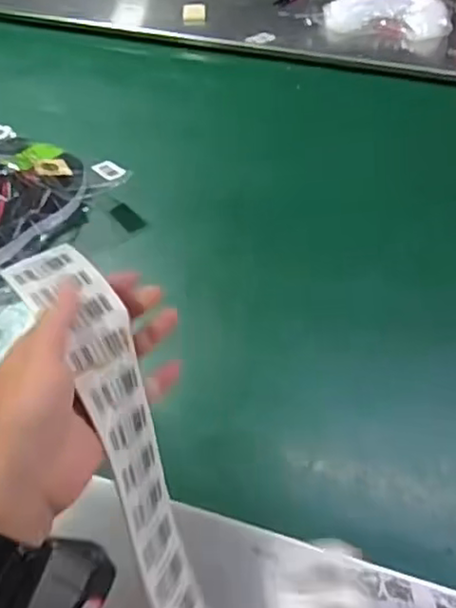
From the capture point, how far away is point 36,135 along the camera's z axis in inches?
35.64

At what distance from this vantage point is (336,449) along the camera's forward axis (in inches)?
24.74

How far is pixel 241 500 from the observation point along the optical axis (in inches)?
22.94

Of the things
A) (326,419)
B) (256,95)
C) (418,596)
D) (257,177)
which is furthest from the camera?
(256,95)

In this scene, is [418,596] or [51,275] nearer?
[51,275]

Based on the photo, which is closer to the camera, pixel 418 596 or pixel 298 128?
pixel 418 596

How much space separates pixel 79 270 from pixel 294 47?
2.708 ft

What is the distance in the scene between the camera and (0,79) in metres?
1.046

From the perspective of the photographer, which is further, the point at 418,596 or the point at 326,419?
the point at 326,419

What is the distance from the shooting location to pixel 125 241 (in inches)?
30.69

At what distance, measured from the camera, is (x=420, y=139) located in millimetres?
900

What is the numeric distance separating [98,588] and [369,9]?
3.390 ft

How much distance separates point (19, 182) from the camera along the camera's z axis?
2.398 ft

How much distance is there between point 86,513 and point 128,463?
16.3 centimetres

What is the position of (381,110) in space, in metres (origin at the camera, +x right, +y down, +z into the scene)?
(0.226, -0.285, 0.943)

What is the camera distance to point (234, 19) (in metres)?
1.096

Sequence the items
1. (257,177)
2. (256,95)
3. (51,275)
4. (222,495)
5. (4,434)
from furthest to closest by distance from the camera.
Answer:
(256,95), (257,177), (222,495), (51,275), (4,434)

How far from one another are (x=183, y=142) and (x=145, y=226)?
192 mm

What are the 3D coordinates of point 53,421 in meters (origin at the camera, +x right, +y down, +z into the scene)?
(-0.093, 0.062, 0.345)

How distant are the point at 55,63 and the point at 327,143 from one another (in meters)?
0.520

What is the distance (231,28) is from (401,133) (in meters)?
0.385

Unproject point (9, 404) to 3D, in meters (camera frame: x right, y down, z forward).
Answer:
(-0.112, 0.051, 0.332)

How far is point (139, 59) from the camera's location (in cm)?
108.6
